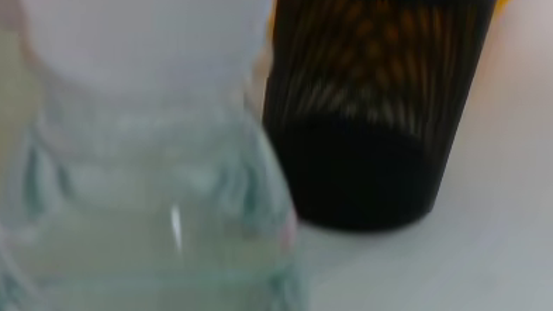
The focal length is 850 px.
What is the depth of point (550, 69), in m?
0.467
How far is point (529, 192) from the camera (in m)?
0.382
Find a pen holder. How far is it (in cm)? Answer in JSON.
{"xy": [382, 23], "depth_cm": 29.2}
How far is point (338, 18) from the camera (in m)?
0.297
